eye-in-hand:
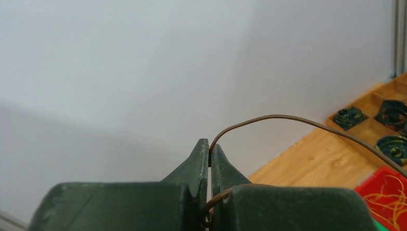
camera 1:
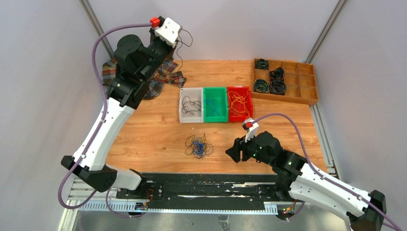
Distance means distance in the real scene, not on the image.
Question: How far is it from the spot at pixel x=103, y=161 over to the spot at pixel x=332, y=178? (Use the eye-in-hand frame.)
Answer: Approx. 620 mm

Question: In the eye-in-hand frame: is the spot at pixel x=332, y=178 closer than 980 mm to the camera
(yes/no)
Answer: Yes

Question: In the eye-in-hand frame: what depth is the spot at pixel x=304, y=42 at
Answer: Approx. 616 mm

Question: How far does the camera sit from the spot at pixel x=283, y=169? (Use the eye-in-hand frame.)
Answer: Approx. 717 mm

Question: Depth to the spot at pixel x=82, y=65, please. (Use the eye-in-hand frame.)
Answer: Approx. 464 mm

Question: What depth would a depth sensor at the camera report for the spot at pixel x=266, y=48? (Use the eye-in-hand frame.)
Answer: Approx. 585 mm

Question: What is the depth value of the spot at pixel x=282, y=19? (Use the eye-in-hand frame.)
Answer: Approx. 565 mm

